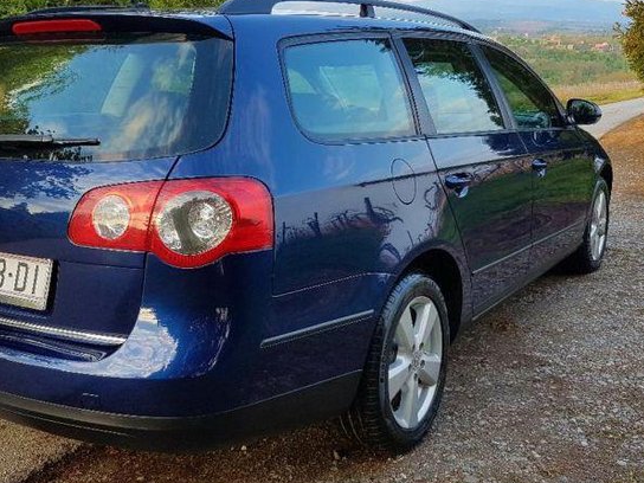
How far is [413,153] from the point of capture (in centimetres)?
307

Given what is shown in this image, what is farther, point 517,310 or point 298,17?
point 517,310

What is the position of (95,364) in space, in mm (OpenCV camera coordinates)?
(-662, 357, 2220)

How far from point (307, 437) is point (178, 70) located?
165 cm

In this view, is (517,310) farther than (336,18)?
Yes

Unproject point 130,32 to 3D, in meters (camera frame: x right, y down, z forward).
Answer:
(-0.64, -0.70, 2.50)

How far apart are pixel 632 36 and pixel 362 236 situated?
13879 mm

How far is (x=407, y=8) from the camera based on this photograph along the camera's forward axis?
3.68 metres

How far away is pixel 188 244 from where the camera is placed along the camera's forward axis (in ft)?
7.16

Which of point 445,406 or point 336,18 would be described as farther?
point 445,406

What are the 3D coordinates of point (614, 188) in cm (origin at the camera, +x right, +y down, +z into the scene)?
(439, -79, 1129)

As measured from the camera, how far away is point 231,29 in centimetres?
248

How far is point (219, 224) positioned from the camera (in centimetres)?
220

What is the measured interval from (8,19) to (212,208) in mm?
1280

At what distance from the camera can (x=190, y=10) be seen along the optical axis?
2.77m

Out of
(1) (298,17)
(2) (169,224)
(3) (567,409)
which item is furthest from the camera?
(3) (567,409)

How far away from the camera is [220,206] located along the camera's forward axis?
2.21m

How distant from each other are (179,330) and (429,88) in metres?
1.80

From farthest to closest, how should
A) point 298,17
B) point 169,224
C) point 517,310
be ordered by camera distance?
point 517,310 → point 298,17 → point 169,224

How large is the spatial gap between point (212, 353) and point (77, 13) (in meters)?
1.31

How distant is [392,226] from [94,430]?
4.11 feet

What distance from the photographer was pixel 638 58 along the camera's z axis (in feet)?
48.0

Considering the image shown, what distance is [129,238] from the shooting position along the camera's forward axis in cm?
219
